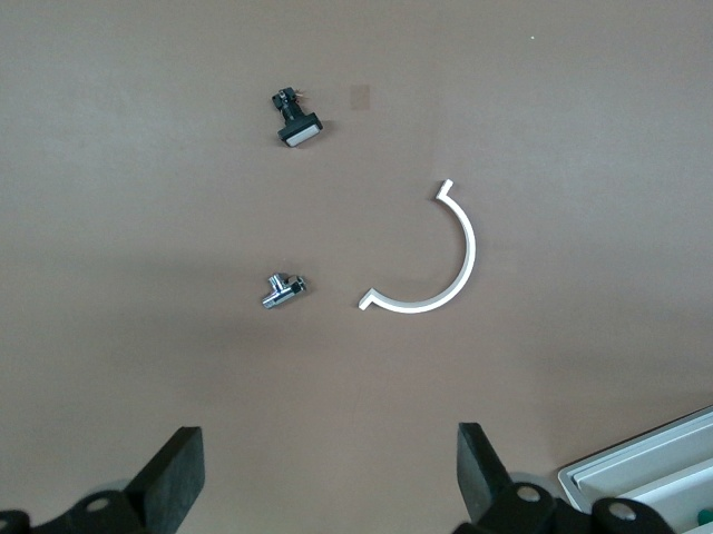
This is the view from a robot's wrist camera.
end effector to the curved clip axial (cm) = 38.6
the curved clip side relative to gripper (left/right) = right
